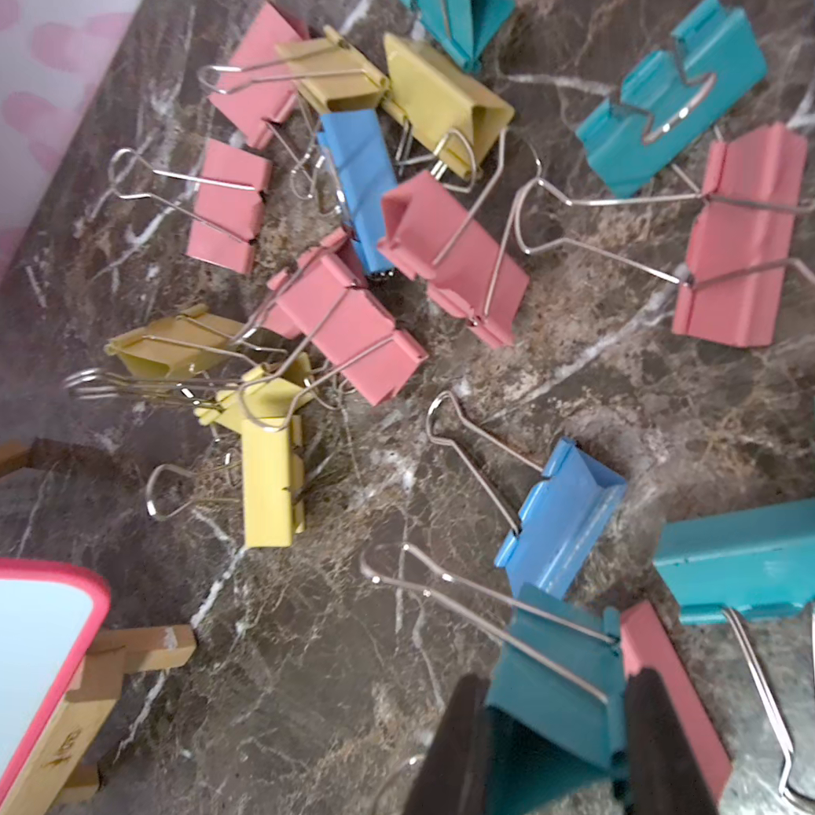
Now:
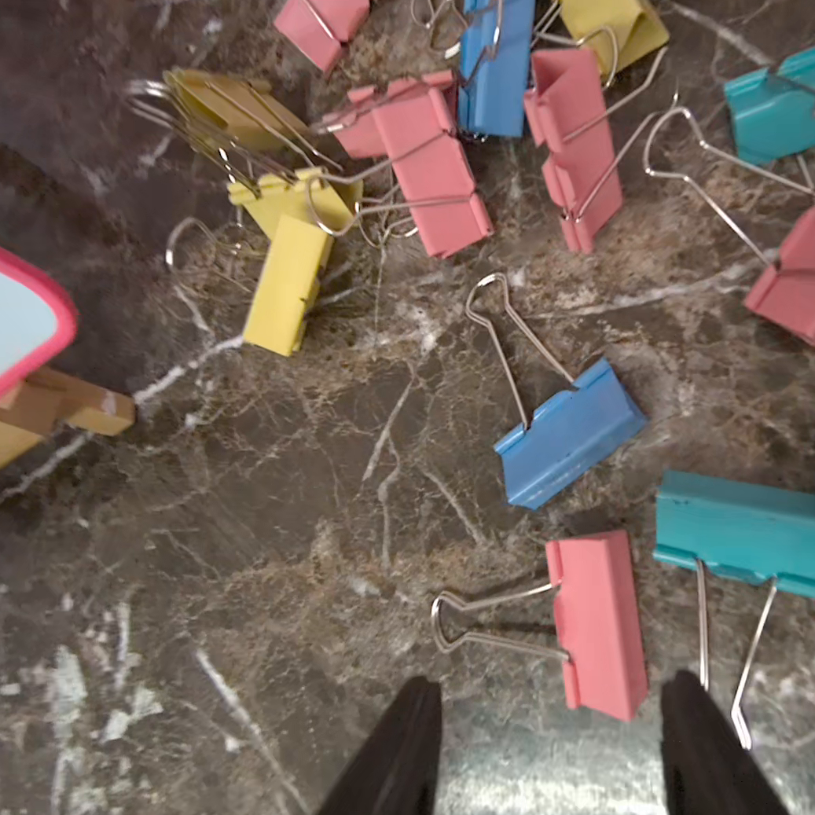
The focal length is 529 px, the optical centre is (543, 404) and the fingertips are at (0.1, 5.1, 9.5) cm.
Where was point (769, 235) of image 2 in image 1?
[674, 252]
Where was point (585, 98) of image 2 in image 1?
[442, 215]
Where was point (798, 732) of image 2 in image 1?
out of view
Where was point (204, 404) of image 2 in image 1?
[246, 608]
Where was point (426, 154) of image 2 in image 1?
[339, 315]
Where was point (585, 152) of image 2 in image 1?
[466, 257]
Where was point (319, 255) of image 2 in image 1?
[287, 441]
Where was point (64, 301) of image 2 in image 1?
[91, 579]
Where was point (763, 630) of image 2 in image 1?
out of view
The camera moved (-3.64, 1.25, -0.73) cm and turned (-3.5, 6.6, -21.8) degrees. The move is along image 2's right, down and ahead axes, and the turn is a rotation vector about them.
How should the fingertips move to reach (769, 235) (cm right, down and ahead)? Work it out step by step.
Same point in image 1: (674, 252)
Lens distortion: small
Without the rotation = (674, 252) rotated by (3.5, -6.6, 21.8) degrees = (666, 270)
Disparity in x = 666 − 769 = -103 px
Pixels from centre = 666 − 543 = 123 px
Depth = (focal length × move right − pixels from centre × move ahead) / disparity = (529 × (-3.64) − 123 × (-0.73)) / (-103) = (-1925.56 − (-89.79)) / (-103) = -1835.77 / (-103) = 17.8 cm
Right of the camera ≈ 7.7 cm
Down from the camera ≈ -5.3 cm
Offset = (right, down, depth) − fingertips = (7.7, -5.3, 17.8) − (0.1, 5.1, 9.5) = (7.6, -10.4, 8.3) cm
Between the fingers? no
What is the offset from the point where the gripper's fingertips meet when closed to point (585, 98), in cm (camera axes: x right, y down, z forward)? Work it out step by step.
Same point in image 1: (442, 215)
Lens distortion: small
Without the rotation = (442, 215) rotated by (3.5, -6.6, 21.8) degrees = (464, 137)
Disparity in x = 464 − 585 = -121 px
Pixels from centre = 464 − 543 = -79 px
Depth = (focal length × move right − pixels from centre × move ahead) / disparity = (529 × (-3.64) − (-79) × (-0.73)) / (-121) = (-1925.56 − 57.67) / (-121) = -1983.23 / (-121) = 16.4 cm
Right of the camera ≈ 1.3 cm
Down from the camera ≈ -8.9 cm
Offset = (right, down, depth) − fingertips = (1.3, -8.9, 16.4) − (0.1, 5.1, 9.5) = (1.2, -14.0, 6.9) cm
Between the fingers? no
